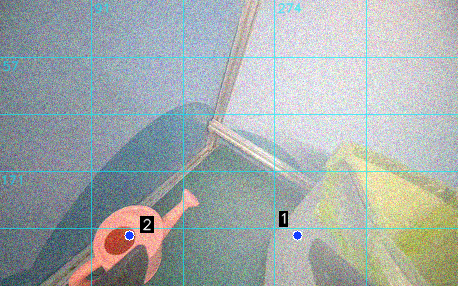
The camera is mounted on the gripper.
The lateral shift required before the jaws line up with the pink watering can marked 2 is 15.6 cm to the left.
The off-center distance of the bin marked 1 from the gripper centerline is 13.3 cm to the right.
